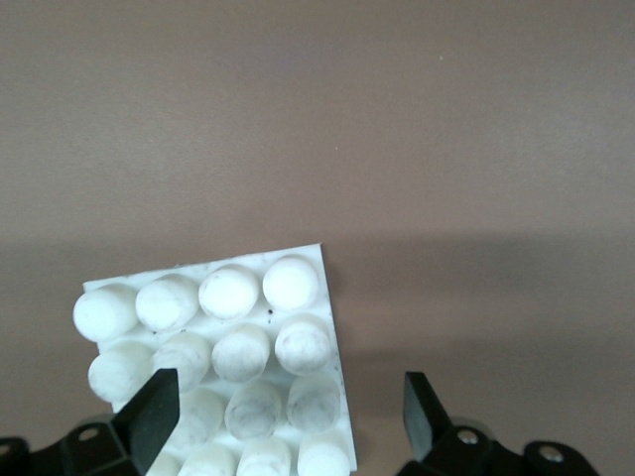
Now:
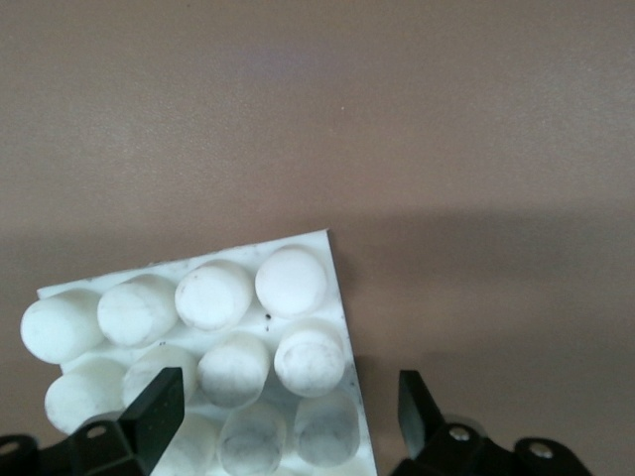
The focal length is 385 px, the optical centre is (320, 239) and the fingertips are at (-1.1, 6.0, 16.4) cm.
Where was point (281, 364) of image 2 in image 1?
[280, 348]
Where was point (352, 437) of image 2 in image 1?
[334, 409]
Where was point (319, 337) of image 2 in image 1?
[311, 328]
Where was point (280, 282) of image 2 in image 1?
[282, 283]
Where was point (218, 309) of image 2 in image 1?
[233, 303]
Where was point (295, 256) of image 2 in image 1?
[294, 263]
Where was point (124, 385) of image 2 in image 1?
[154, 361]
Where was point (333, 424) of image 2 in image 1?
[320, 398]
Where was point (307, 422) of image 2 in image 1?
[298, 396]
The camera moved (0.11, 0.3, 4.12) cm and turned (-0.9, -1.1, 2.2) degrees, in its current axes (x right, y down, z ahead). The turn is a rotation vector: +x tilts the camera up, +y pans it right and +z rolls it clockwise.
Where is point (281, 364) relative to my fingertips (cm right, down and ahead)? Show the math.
Same point in image 1: (280, 348)
Lens distortion: small
With the camera's turn undone = (280, 348) rotated by (0.9, 1.1, -2.2) degrees = (292, 343)
Parallax in y = 343 - 364 = -21 px
Pixels from centre = 343 - 239 = 104 px
Depth = (focal length * move down - pixels from centre * move ahead) / parallax = (385 * 0.3 - 104 * 4.12) / (-21) = (115.5 - 428.48) / (-21) = -312.98 / (-21) = 14.9 cm
Right of the camera = (x - centre x) * depth / focal length = (281 - 320) * 14.9 / 385 = -1.5 cm
Down from the camera = (y - centre y) * depth / focal length = (364 - 239) * 14.9 / 385 = 4.8 cm
From the fingertips = (right, down, depth) - fingertips = (-1.5, 4.8, 14.9) - (-1.1, 6.0, 16.4) = (-0.4, -1.2, -1.5) cm
Between the fingers? maybe
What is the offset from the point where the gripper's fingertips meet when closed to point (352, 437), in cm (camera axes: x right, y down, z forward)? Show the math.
Same point in image 1: (334, 409)
Lens distortion: small
With the camera's turn undone = (334, 409) rotated by (0.9, 1.1, -2.2) degrees = (348, 401)
Parallax in y = 401 - 437 = -36 px
Pixels from centre = 401 - 239 = 162 px
Depth = (focal length * move down - pixels from centre * move ahead) / parallax = (385 * 0.3 - 162 * 4.12) / (-36) = (115.5 - 667.44) / (-36) = -551.94 / (-36) = 15.3 cm
Right of the camera = (x - centre x) * depth / focal length = (352 - 320) * 15.3 / 385 = 1.3 cm
Down from the camera = (y - centre y) * depth / focal length = (437 - 239) * 15.3 / 385 = 7.9 cm
From the fingertips = (right, down, depth) - fingertips = (1.3, 7.9, 15.3) - (-1.1, 6.0, 16.4) = (2.4, 1.9, -1.1) cm
Between the fingers? no
